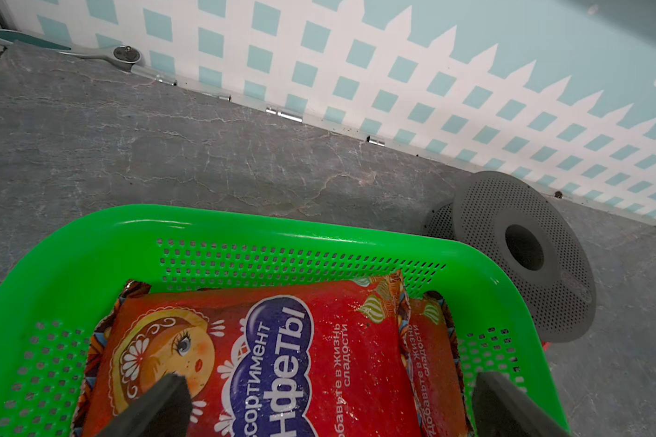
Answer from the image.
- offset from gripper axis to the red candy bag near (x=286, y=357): 1.1in to the left, 3.7in down
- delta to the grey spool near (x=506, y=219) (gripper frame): 8.5in to the right, 3.3in down, 10.6in forward
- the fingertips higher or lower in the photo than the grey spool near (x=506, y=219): lower
